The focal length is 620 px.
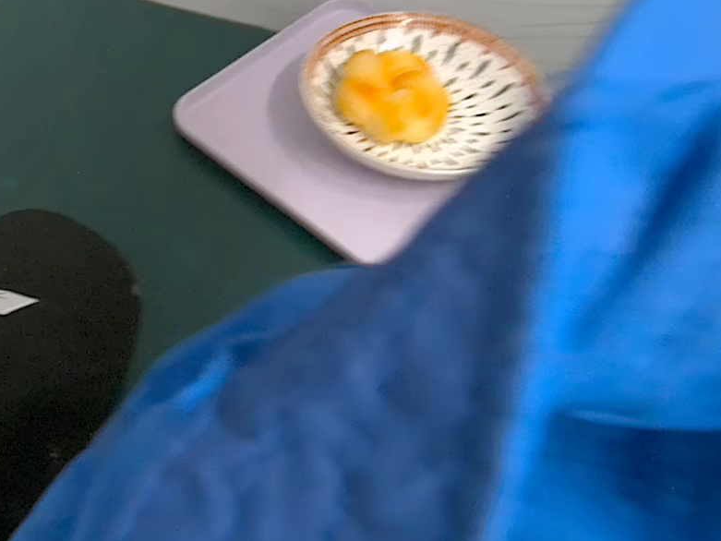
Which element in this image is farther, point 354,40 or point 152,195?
point 354,40

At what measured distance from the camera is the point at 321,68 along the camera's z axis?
59.7cm

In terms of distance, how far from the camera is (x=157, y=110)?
0.57 m

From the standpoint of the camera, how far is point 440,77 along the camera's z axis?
0.62 metres

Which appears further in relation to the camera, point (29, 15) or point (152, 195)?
point (29, 15)

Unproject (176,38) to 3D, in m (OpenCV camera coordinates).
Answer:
(-0.191, -0.228, 0.642)

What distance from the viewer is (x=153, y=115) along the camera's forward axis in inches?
22.30

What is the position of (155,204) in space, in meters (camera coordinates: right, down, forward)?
(-0.170, -0.054, 0.505)

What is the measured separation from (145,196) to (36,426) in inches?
9.54

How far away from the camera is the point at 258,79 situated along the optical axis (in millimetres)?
611

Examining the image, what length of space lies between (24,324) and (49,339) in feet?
0.06

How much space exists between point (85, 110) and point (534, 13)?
43.1 centimetres

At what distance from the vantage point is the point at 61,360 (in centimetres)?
33.0

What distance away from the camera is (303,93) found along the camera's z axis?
57.5cm

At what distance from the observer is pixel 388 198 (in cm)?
55.4

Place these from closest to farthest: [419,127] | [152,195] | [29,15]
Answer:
[152,195] < [419,127] < [29,15]

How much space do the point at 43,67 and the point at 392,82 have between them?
0.33 m

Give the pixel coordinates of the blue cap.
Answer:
(527, 464)
